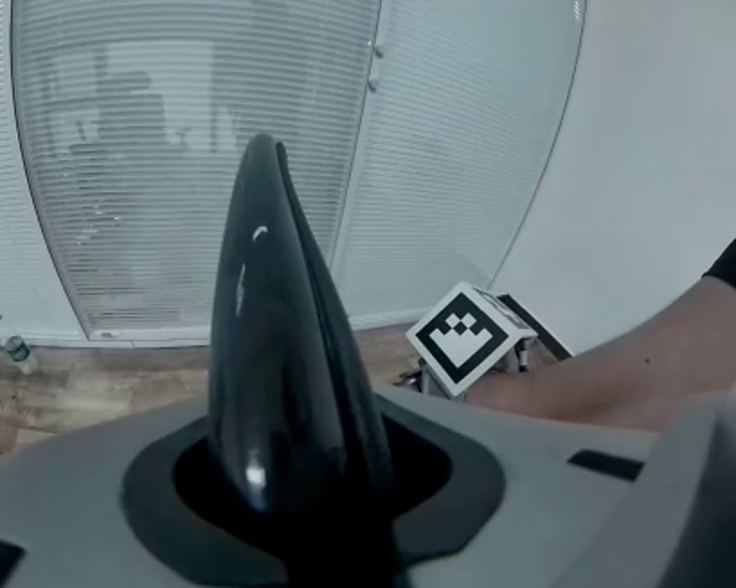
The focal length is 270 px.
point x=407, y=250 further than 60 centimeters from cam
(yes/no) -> yes
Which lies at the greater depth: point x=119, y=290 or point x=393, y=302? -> point x=393, y=302
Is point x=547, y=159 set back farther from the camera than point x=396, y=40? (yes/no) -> yes
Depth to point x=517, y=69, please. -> 90.9 centimeters
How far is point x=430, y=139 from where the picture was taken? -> 96.4 centimeters
